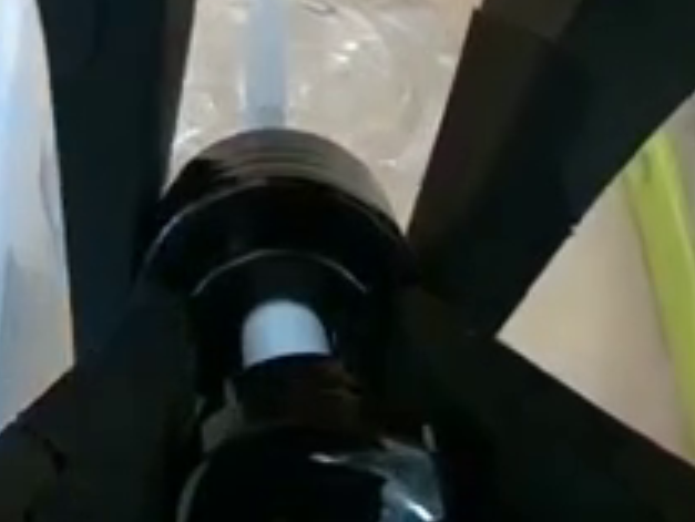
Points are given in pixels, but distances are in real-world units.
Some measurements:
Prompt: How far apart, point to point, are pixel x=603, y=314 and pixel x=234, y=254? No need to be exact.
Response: 273 mm.

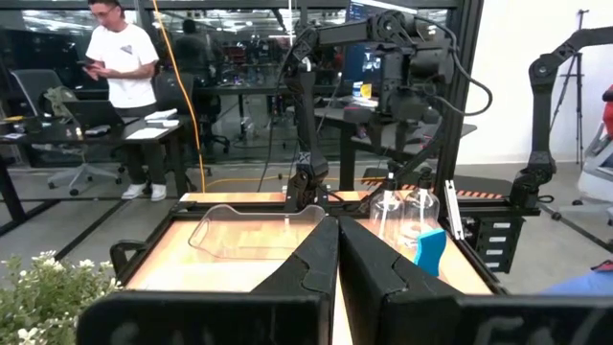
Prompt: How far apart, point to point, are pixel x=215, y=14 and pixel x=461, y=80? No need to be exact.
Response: 3127 mm.

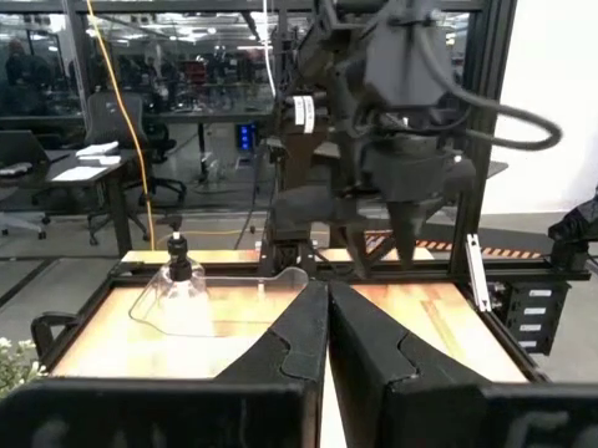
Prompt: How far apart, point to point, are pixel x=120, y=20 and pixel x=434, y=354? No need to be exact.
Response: 3732 mm.

